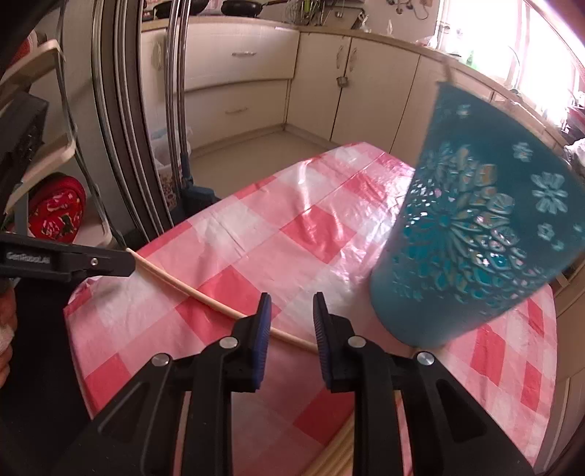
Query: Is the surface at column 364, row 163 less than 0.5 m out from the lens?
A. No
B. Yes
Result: B. Yes
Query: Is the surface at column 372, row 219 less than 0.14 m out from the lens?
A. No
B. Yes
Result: A. No
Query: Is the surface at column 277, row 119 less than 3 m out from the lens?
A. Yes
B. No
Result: A. Yes
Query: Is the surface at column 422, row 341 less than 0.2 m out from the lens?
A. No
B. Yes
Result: B. Yes
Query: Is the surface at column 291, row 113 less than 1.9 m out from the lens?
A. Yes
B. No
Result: A. Yes
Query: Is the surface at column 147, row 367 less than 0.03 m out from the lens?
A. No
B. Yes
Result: A. No
